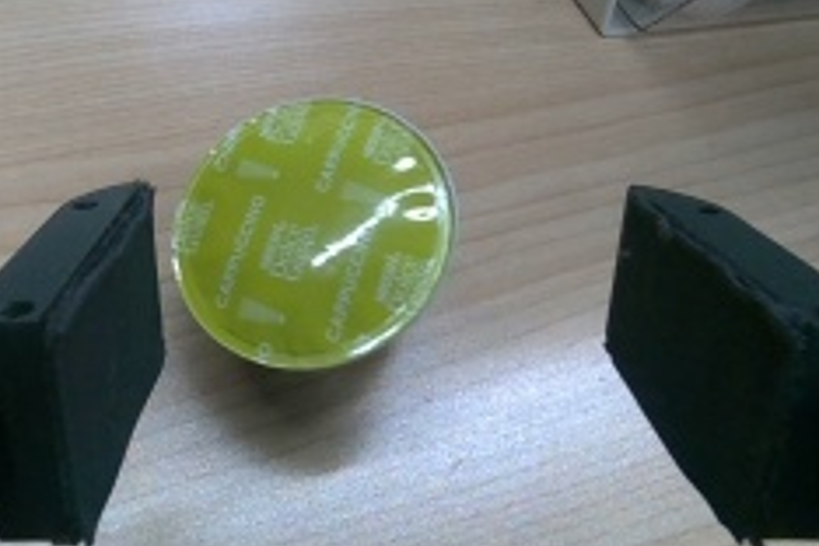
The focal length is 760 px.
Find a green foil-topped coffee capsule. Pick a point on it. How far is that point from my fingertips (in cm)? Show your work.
Where the fingertips would meet: at (373, 216), depth ≈ 10.8 cm
Green foil-topped coffee capsule: at (320, 232), depth ≈ 13.5 cm
Ahead = object depth − fingertip depth = 13.5 − 10.8 = 2.7 cm
Right of the fingertips ≈ -0.8 cm
Down from the fingertips ≈ 0.2 cm
Straight-line distance = √(ahead² + right² + down²) = √(2.7² + (-0.8)² + 0.2²) = 2.8 cm
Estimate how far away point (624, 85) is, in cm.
23.1
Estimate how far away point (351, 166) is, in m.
0.14
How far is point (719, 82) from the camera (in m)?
0.24
